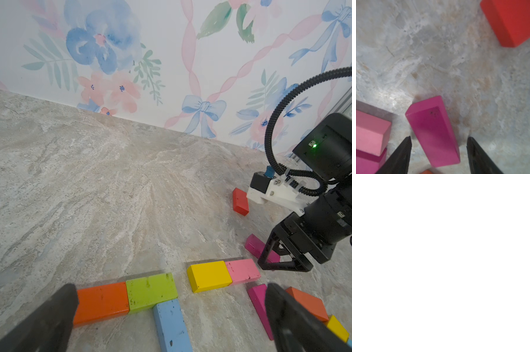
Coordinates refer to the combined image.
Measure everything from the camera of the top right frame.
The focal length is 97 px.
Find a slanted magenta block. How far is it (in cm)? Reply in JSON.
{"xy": [432, 132], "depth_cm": 8.0}
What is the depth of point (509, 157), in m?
0.106
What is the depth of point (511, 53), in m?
0.071
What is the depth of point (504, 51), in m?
0.070
